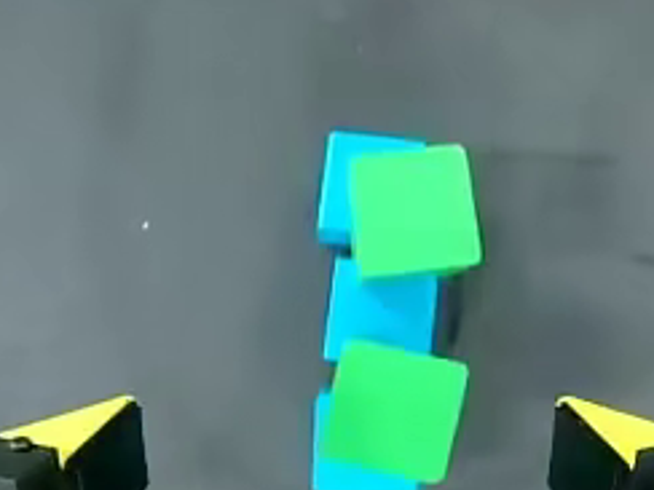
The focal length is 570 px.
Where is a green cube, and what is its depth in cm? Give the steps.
Pixel: (395, 408)
Edges: (329, 397), (458, 425)
Size in pixels = √((458 − 329)² + (425 − 397)²) = 132 px
Real size ≈ 3.0 cm
Distance = focal length × real size / size in pixels = 570 × 3.0 / 132 = 13.0 cm
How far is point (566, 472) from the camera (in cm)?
9.5
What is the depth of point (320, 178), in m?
0.197
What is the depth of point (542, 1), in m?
0.216
